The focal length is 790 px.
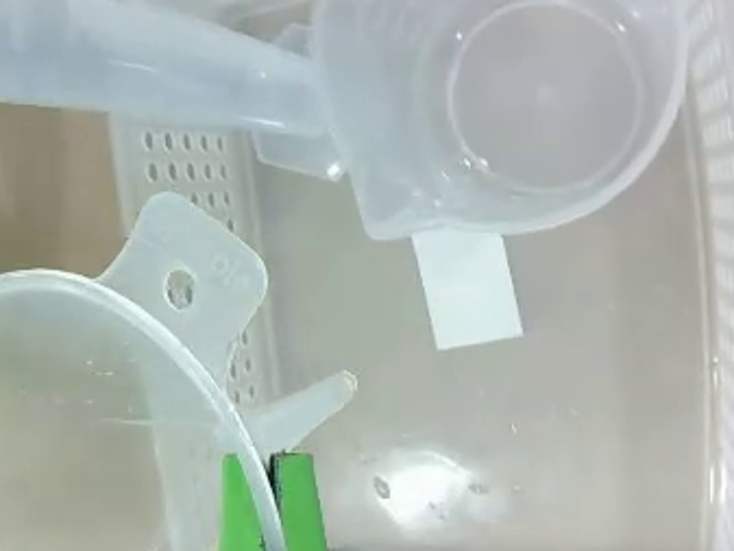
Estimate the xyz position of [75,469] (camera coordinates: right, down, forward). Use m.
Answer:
(-0.070, 0.047, 0.178)

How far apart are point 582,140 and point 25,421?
225 millimetres

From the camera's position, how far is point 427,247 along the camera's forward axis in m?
0.318

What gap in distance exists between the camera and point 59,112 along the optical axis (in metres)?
0.370

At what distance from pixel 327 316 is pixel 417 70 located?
11.0cm

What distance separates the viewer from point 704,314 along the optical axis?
0.289 meters

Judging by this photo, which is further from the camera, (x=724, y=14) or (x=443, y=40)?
(x=443, y=40)

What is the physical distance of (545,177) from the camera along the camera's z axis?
30.3 centimetres

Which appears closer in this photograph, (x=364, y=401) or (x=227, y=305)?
(x=227, y=305)

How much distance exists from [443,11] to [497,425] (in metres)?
0.168

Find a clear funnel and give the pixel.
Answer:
(46, 488)

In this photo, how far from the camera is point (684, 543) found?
0.298 metres

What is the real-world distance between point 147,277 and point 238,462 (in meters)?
0.050

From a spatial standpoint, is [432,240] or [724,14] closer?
[724,14]

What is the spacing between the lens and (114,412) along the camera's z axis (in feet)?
0.573

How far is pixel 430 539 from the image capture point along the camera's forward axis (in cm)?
33.3

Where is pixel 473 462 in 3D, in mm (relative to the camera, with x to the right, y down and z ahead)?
(46, 78, 323)

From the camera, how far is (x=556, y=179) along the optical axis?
0.990 ft
